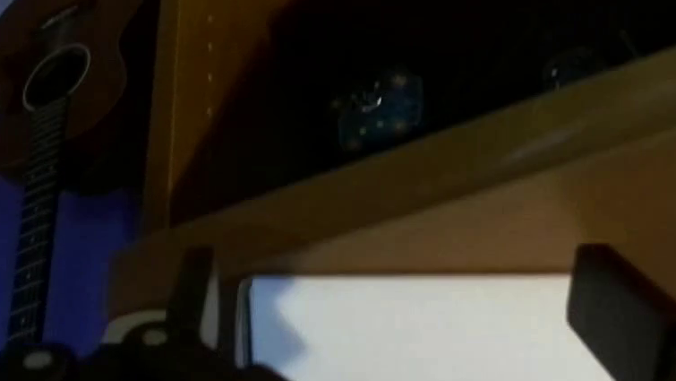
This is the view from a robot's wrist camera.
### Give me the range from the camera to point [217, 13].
Approx. 49.6 centimeters

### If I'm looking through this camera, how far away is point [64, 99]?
Approx. 86.8 centimeters

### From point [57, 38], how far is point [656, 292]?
Approx. 99.1 centimeters

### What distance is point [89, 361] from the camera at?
Approx. 11.3 centimeters

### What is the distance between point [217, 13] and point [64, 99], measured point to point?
Approx. 46.7 centimeters

